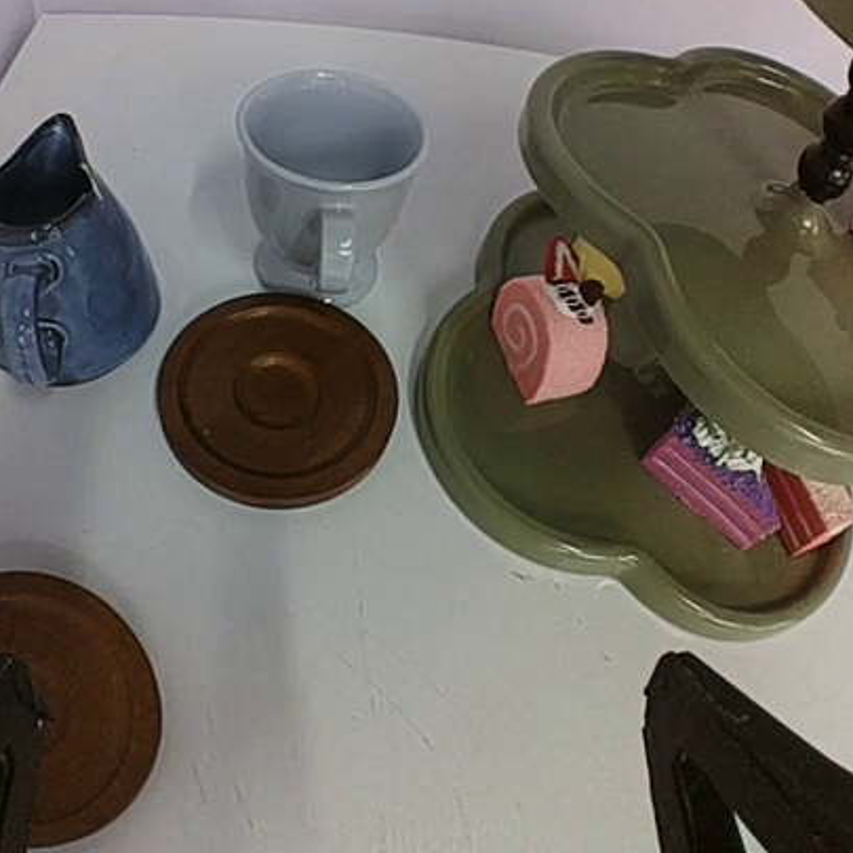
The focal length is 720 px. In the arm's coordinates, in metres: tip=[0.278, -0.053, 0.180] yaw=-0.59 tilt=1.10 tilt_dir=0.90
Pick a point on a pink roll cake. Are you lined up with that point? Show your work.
Pink roll cake: pixel (548, 331)
Spot straight below the gripper: (277, 764)
Gap right in the picture ≈ 0.109 m
Gap up in the picture ≈ 0.177 m
Picture right, in the arm's axes = (cos(yaw), sin(yaw)) = (cos(-0.59), sin(-0.59)) = (0.831, -0.556)
Picture up, in the arm's axes = (-sin(yaw), cos(yaw)) = (0.556, 0.831)
Move = gap right · picture right + gap up · picture up = 0.109 · (0.831, -0.556) + 0.177 · (0.556, 0.831) = (0.189, 0.086) m
New position = tip + move = (0.278, -0.053) + (0.189, 0.086) = (0.467, 0.033) m
Distance to move = √(0.189² + 0.086²) = 0.208 m
Lined up (within 0.02 m)? 0.208 ≥ 0.02, so no
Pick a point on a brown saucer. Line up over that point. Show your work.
Brown saucer: pixel (276, 388)
Spot straight below the gripper: (277, 764)
Gap right in the picture ≈ -0.008 m
Gap up in the picture ≈ 0.164 m
Picture right, in the arm's axes = (cos(yaw), sin(yaw)) = (cos(-0.59), sin(-0.59)) = (0.831, -0.556)
Picture up, in the arm's axes = (-sin(yaw), cos(yaw)) = (0.556, 0.831)
Move = gap right · picture right + gap up · picture up = -0.008 · (0.831, -0.556) + 0.164 · (0.556, 0.831) = (0.085, 0.141) m
New position = tip + move = (0.278, -0.053) + (0.085, 0.141) = (0.363, 0.088) m
Distance to move = √(0.085² + 0.141²) = 0.165 m
Lined up before the move (within 0.02 m)? 0.165 ≥ 0.02, so no
